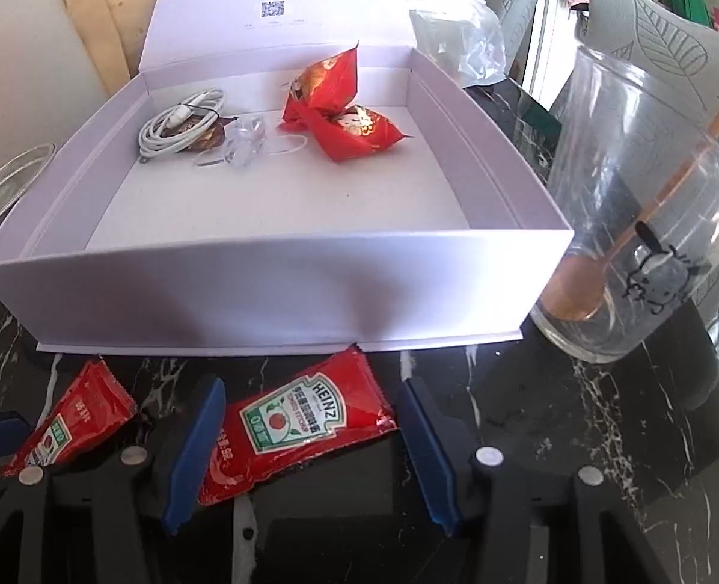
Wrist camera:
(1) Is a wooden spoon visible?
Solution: yes
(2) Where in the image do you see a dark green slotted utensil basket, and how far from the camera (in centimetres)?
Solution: dark green slotted utensil basket not found
